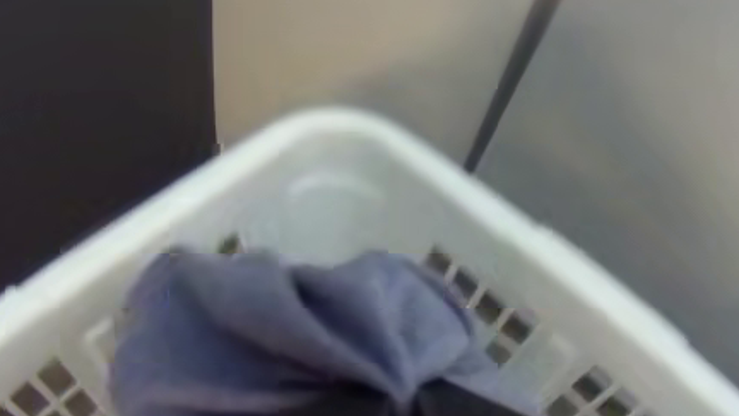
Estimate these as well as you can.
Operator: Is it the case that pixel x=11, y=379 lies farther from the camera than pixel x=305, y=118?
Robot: no
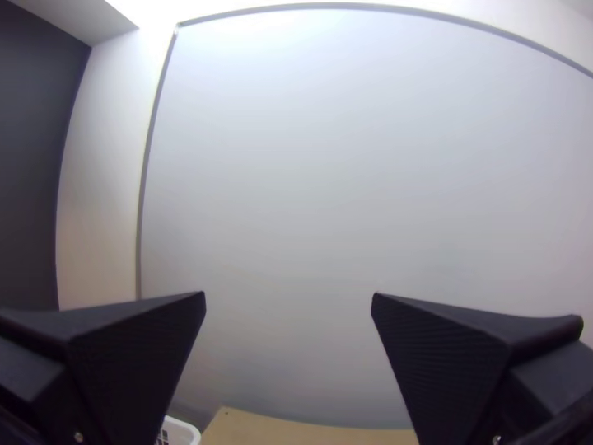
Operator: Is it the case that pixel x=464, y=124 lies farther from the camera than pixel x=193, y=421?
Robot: no
